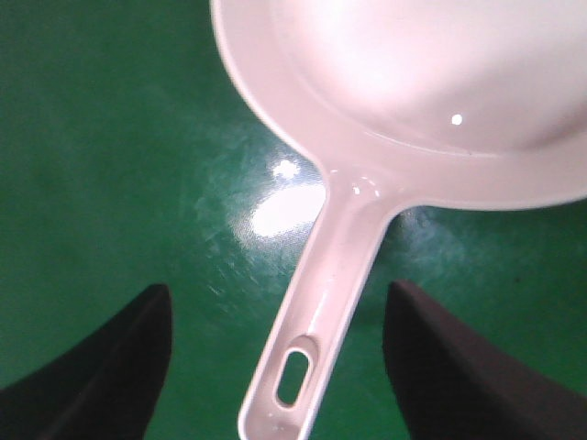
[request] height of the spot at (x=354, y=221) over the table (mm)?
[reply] about 65 mm
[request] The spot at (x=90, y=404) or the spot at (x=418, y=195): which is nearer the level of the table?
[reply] the spot at (x=418, y=195)
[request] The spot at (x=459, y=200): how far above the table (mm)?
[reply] about 65 mm
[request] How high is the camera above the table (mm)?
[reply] about 251 mm
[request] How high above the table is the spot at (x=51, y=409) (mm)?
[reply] about 207 mm
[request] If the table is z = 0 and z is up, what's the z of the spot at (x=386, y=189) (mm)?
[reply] about 57 mm
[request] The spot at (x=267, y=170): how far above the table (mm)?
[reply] about 0 mm
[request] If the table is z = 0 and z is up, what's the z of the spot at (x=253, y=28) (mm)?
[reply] about 29 mm
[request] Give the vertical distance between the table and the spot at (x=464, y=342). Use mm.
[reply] about 164 mm
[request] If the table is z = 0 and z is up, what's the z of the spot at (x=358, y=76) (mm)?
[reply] about 0 mm
